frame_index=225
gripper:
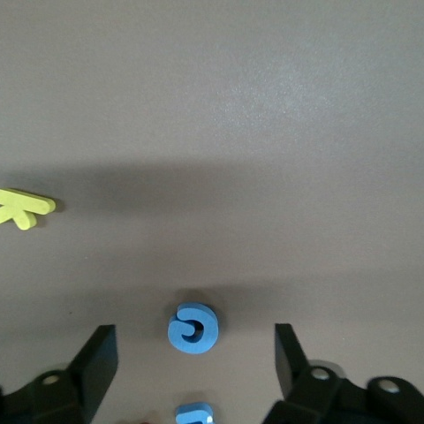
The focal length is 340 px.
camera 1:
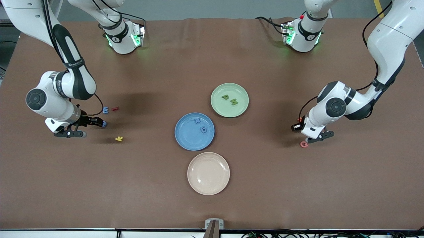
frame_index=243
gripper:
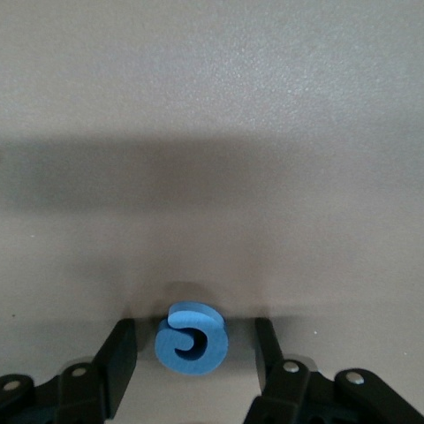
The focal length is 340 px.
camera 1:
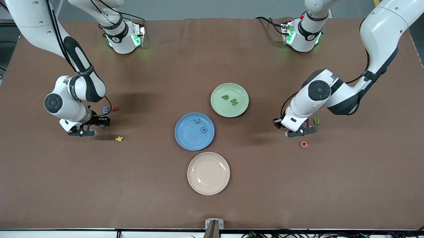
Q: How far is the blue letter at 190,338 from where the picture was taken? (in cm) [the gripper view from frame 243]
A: Roughly 14.5 cm
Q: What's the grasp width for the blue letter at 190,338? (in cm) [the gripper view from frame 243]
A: Roughly 3.1 cm
